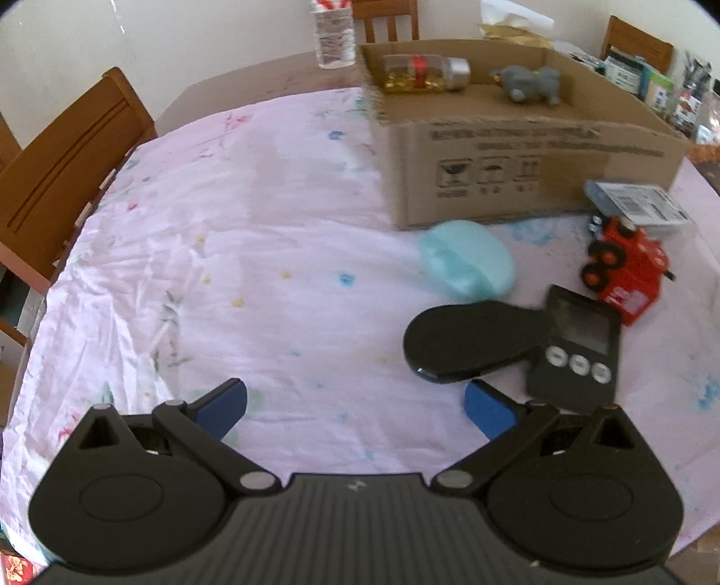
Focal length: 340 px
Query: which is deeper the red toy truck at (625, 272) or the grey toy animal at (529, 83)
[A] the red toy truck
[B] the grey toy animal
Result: [B] the grey toy animal
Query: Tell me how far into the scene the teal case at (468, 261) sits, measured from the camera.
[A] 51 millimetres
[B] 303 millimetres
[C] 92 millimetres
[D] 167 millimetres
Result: [D] 167 millimetres
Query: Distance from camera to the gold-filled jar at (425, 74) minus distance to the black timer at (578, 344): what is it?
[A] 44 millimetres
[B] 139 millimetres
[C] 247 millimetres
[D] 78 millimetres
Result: [B] 139 millimetres
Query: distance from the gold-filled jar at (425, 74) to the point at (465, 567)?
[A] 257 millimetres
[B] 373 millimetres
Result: [B] 373 millimetres
